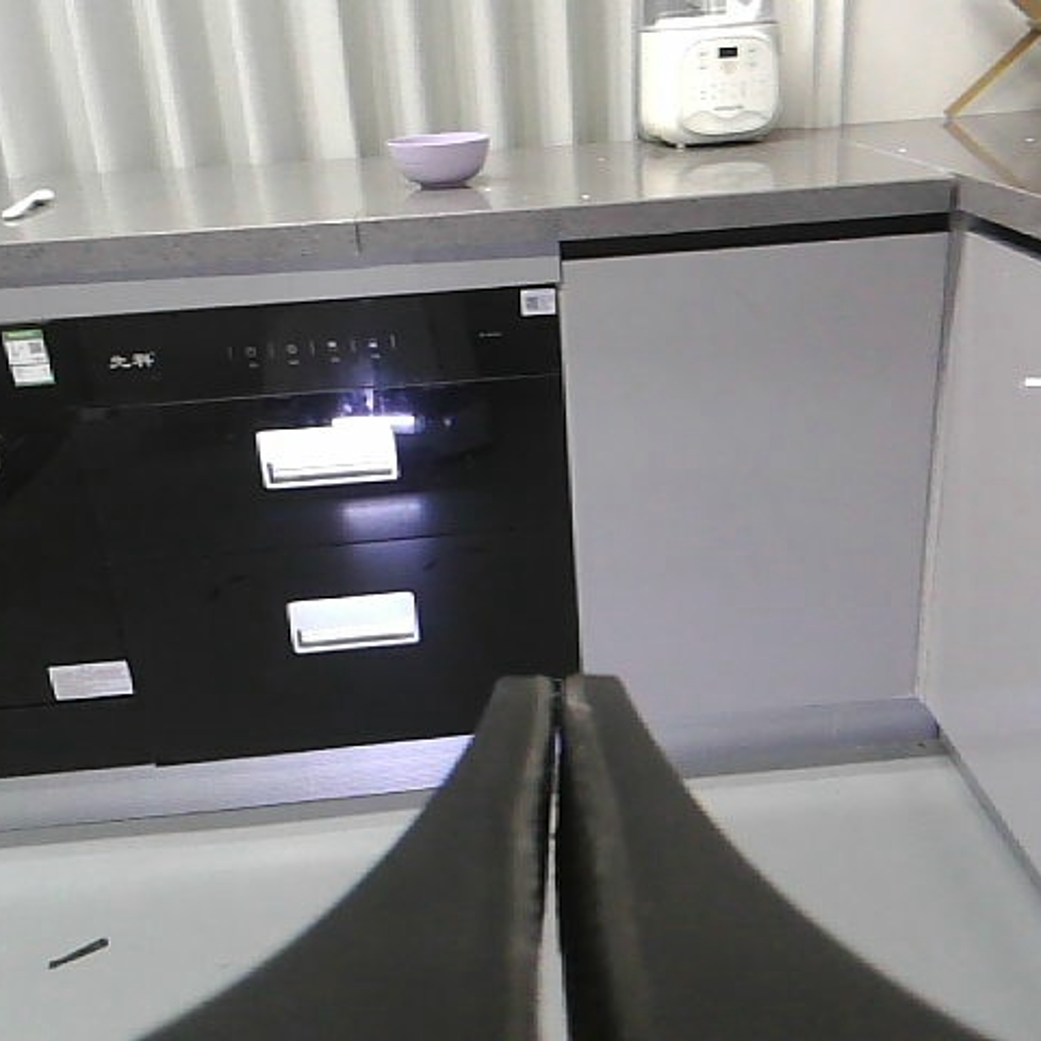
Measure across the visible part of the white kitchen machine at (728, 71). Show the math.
Actual size: about 20.7 cm
Opposite edges: (641, 74), (777, 70)
Apparent size = sqrt((777 - 641)^2 + (74 - 70)^2) = 136 px
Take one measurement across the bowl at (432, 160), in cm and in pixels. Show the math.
Actual size: about 11.2 cm
Opposite edges: (393, 160), (482, 160)
Apparent size = 482 - 393 = 89 px
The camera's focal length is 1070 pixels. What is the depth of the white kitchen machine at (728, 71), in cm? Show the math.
Depth = focal length * actual size / apparent size = 1070 * 20.7 / 136 = 162.9 cm
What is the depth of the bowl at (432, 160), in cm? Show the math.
Depth = focal length * actual size / apparent size = 1070 * 11.2 / 89 = 134.7 cm
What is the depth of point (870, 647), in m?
1.507
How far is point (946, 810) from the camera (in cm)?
146.9
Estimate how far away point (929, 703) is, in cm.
151.4
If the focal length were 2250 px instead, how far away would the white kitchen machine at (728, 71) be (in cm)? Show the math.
Depth = focal length * actual size / apparent size = 2250 * 20.7 / 136 = 342.5 cm
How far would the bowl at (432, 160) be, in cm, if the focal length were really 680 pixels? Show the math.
Depth = focal length * actual size / apparent size = 680 * 11.2 / 89 = 85.6 cm
